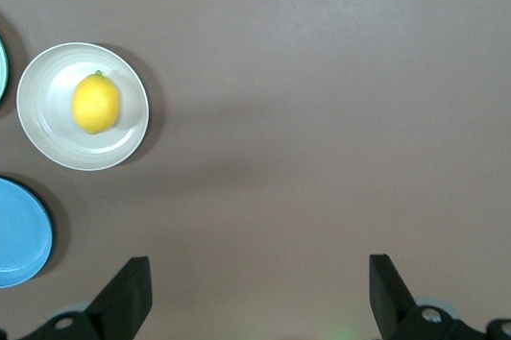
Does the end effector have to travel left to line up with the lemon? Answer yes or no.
yes
